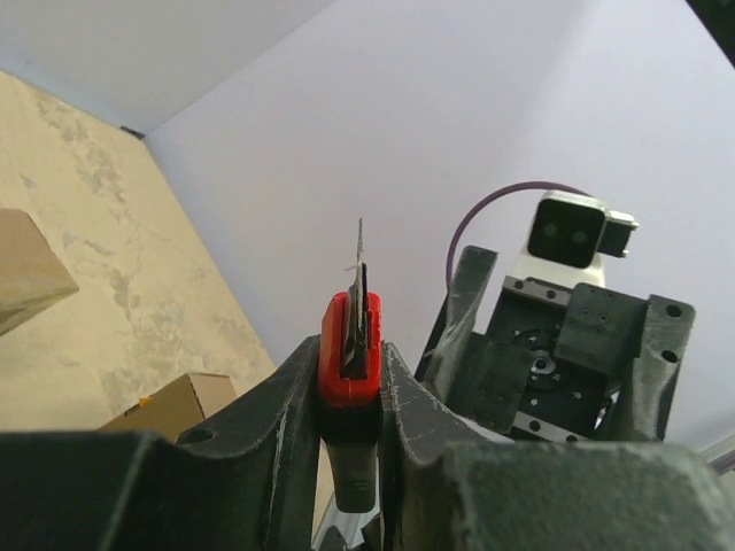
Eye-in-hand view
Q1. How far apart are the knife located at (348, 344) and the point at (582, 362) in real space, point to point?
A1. 0.187 meters or so.

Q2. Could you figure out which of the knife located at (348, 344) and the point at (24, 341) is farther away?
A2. It's the point at (24, 341).

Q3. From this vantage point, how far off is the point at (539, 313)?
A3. It's about 0.280 meters away.

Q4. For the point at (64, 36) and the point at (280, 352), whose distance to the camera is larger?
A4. Farther: the point at (280, 352)

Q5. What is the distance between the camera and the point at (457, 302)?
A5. It's 0.248 meters away.

